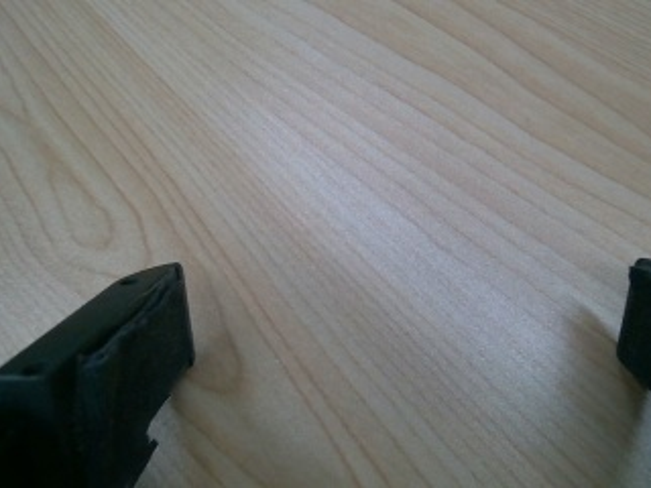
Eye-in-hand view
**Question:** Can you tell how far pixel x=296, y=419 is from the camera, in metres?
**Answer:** 0.09 metres.

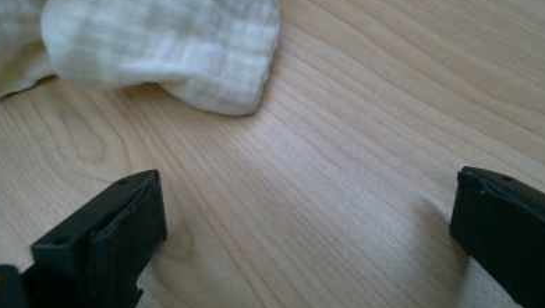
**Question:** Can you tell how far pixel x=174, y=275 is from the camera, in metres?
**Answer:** 0.09 metres.

